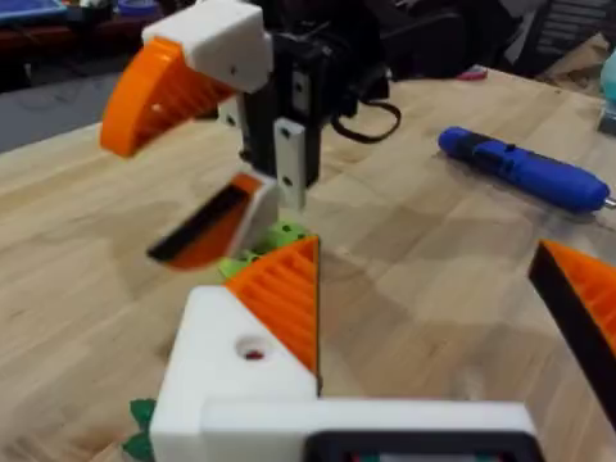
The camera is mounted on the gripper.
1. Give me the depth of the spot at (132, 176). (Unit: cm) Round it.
54 cm.
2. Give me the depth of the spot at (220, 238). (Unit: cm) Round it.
32 cm.
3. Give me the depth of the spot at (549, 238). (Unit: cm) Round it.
49 cm.
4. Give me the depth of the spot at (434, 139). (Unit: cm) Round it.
66 cm.
